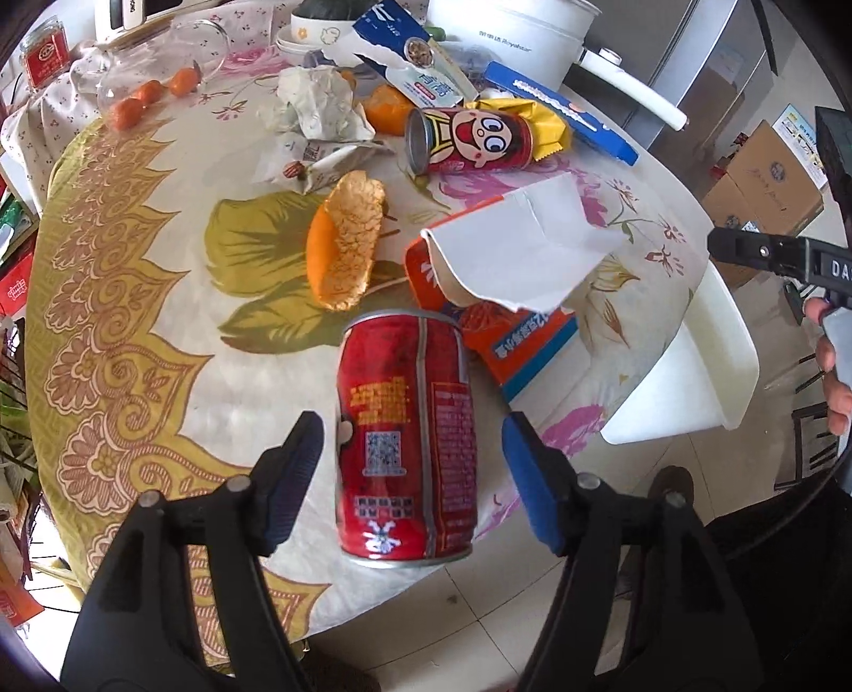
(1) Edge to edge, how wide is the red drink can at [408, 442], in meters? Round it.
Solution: 0.04 meters
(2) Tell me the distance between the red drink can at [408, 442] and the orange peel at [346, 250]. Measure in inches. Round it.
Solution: 4 inches
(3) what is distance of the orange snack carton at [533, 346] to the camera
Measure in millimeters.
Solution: 154 millimeters
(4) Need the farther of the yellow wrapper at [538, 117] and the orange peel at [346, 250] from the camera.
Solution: the yellow wrapper
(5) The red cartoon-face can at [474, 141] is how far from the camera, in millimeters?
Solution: 188 millimeters
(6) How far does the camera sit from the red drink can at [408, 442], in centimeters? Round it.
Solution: 9 centimeters
